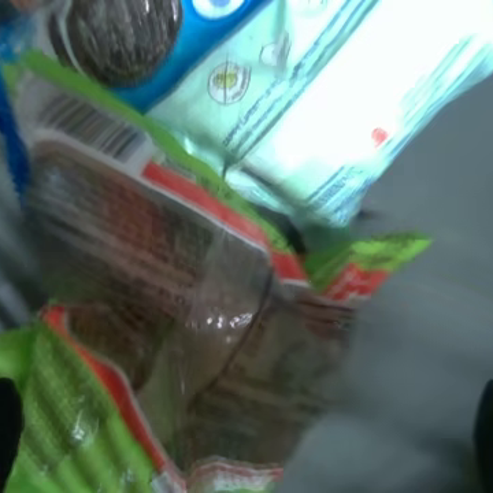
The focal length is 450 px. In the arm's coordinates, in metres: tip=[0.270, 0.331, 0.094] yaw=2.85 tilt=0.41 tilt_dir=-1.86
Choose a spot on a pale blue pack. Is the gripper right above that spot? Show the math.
Pale blue pack: pixel (349, 96)
Spot straight below the gripper: (239, 326)
Error right in the picture: about 0.032 m
Error up in the picture: about 0.077 m
Picture right, in the arm's axes = (cos(yaw), sin(yaw)) = (cos(2.85), sin(2.85)) = (-0.958, 0.287)
Picture up, in the arm's axes = (-sin(yaw), cos(yaw)) = (-0.287, -0.958)
Move = error right * picture right + error up * picture up = 0.032 * (-0.958, 0.287) + 0.077 * (-0.287, -0.958) = (-0.053, -0.065) m
New position = tip + move = (0.270, 0.331) + (-0.053, -0.065) = (0.217, 0.266) m
Length of the move = sqrt((-0.053)^2 + (-0.065)^2) = 0.084 m
Lined up (within 0.02 m)? 0.084 >= 0.02, so no
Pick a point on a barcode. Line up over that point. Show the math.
Barcode: pixel (82, 130)
Spot straight below the gripper: (239, 326)
Error right in the picture: about -0.045 m
Error up in the picture: about 0.065 m
Picture right, in the arm's axes = (cos(yaw), sin(yaw)) = (cos(2.85), sin(2.85)) = (-0.958, 0.287)
Picture up, in the arm's axes = (-sin(yaw), cos(yaw)) = (-0.287, -0.958)
Move = error right * picture right + error up * picture up = -0.045 * (-0.958, 0.287) + 0.065 * (-0.287, -0.958) = (0.024, -0.075) m
New position = tip + move = (0.270, 0.331) + (0.024, -0.075) = (0.294, 0.256) m
Length of the move = sqrt(0.024^2 + (-0.075)^2) = 0.079 m
Lined up to begin with (within 0.02 m)? 0.079 >= 0.02, so no
